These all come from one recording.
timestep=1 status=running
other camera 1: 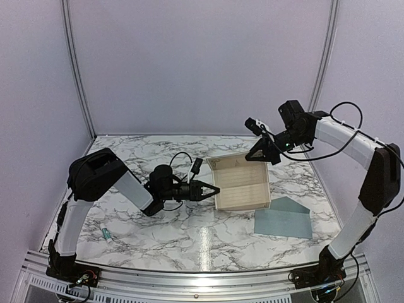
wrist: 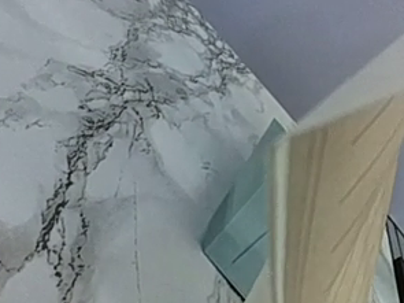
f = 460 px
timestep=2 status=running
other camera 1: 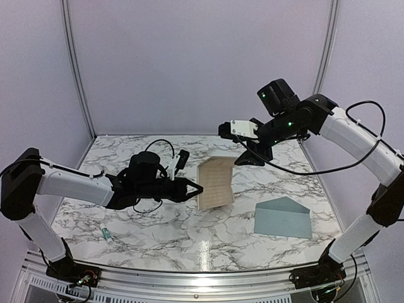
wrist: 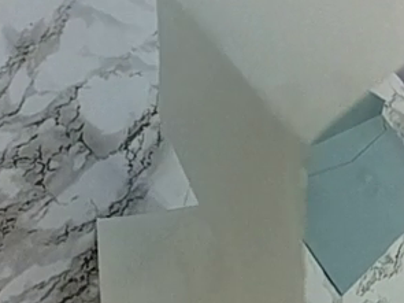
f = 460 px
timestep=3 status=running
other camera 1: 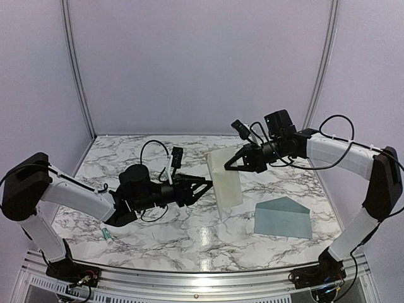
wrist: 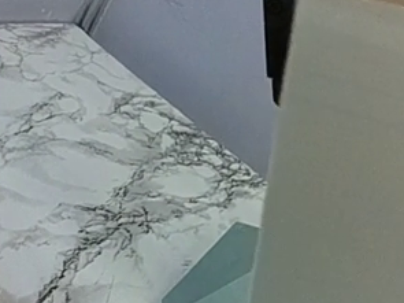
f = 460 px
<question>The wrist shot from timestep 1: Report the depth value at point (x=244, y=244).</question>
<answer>27.5 centimetres.</answer>
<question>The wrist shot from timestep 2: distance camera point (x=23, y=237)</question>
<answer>23.1 centimetres.</answer>
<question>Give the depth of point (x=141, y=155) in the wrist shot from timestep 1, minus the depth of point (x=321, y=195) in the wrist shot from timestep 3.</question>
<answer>18.9 centimetres.</answer>
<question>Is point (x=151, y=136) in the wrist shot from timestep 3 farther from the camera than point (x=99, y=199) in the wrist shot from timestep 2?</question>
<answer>Yes.</answer>
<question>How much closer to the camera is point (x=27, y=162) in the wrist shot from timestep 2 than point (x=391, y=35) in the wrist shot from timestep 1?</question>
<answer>28.1 centimetres.</answer>
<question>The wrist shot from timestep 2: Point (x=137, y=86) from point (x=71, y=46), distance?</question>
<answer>5.6 centimetres.</answer>
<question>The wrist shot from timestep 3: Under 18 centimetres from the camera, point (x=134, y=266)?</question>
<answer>No.</answer>
